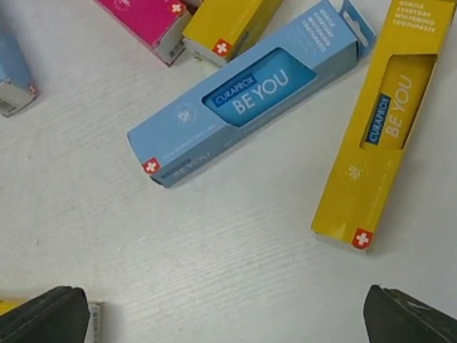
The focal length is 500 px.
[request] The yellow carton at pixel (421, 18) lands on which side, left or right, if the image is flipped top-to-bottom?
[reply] right
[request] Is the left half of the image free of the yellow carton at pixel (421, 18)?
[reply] yes
